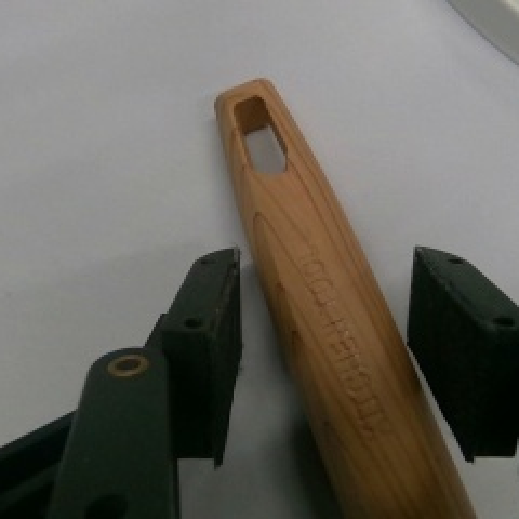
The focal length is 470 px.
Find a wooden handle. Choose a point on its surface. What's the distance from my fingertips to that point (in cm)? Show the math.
Where the fingertips would meet: pixel (317, 290), depth ~ 11.4 cm
Wooden handle: pixel (392, 474), depth ~ 7.6 cm
Forward = object depth - fingertip depth = 7.6 - 11.4 = -3.8 cm
Right of the fingertips ~ 0.9 cm
Down from the fingertips ~ 2.7 cm
Total distance = sqrt(forward**2 + right**2 + down**2) = sqrt((-3.8)**2 + 0.9**2 + 2.7**2) = 4.7 cm
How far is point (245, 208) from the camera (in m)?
0.095
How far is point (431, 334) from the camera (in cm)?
8.3
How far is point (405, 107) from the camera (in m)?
0.128
